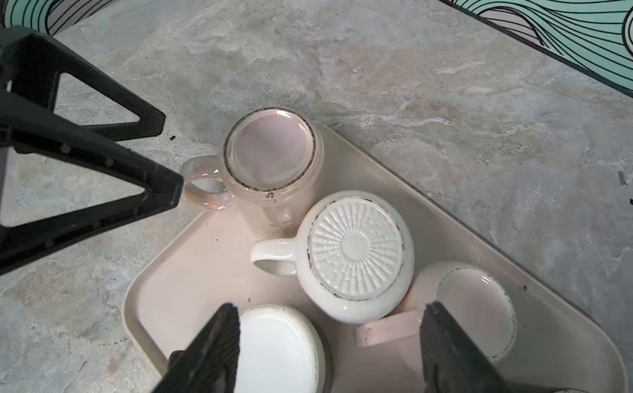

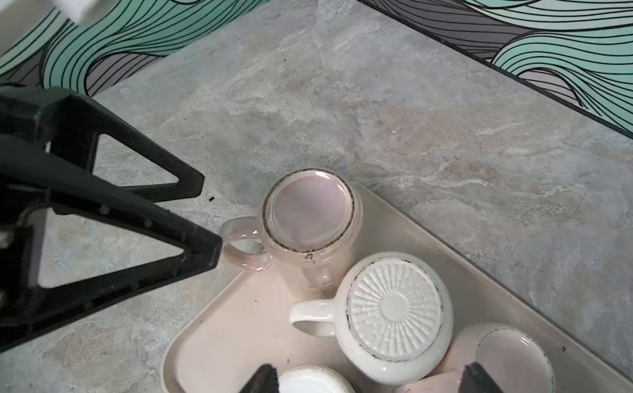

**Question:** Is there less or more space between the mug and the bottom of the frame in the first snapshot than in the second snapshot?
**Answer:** more

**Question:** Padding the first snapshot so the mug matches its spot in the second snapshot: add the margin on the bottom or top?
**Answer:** top

